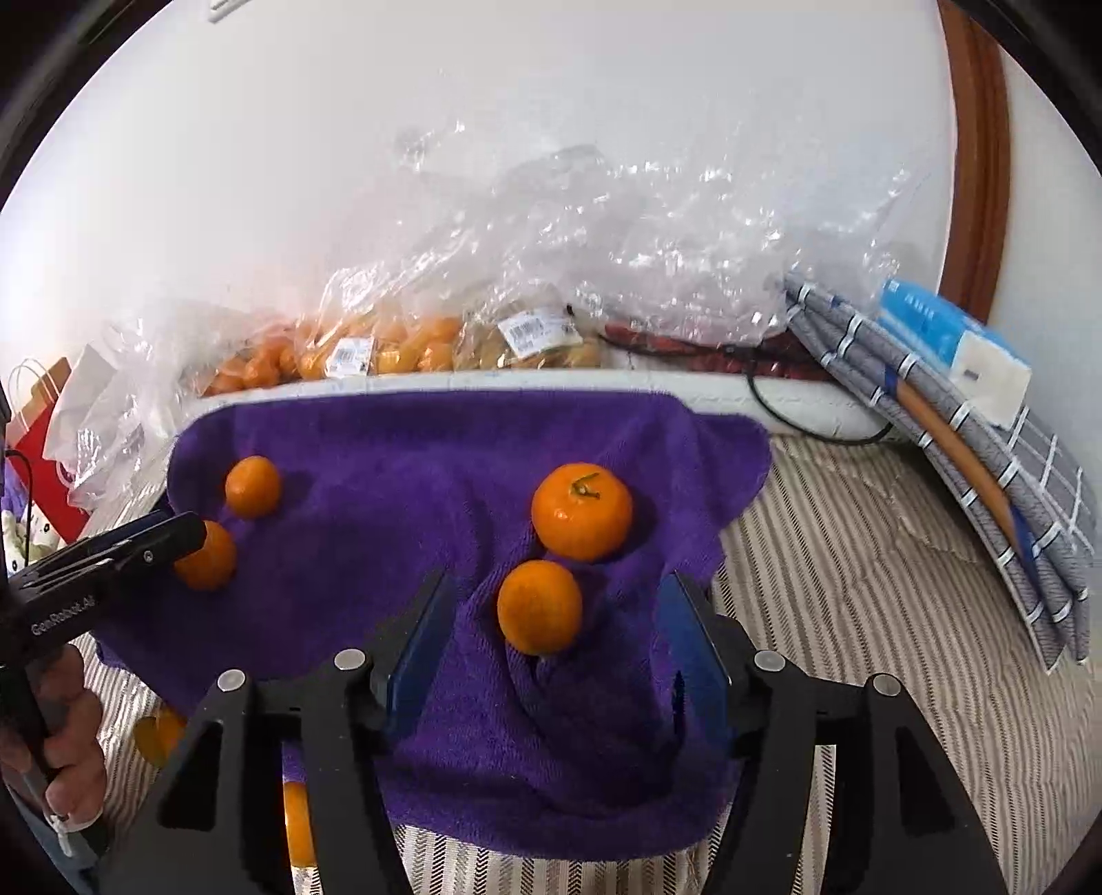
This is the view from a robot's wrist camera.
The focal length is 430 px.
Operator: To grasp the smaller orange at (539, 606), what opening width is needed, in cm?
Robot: Roughly 3.1 centimetres.
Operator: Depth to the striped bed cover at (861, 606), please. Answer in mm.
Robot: Roughly 155 millimetres.
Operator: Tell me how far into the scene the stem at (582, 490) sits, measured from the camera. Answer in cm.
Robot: Roughly 16.8 centimetres.
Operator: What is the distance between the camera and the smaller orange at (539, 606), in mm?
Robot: Roughly 142 millimetres.
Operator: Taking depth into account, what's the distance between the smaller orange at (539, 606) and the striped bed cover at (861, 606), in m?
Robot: Roughly 0.151 metres.
